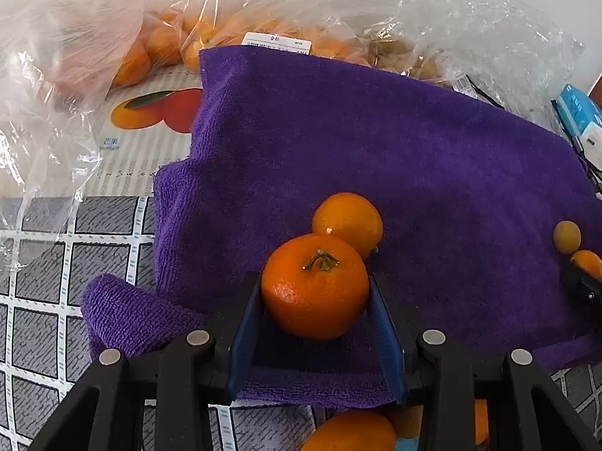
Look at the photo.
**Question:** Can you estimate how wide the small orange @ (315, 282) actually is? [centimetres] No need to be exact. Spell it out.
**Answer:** four centimetres

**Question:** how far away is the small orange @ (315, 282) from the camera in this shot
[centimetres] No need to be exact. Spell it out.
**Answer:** ten centimetres

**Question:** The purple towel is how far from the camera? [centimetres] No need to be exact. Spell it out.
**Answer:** twenty centimetres

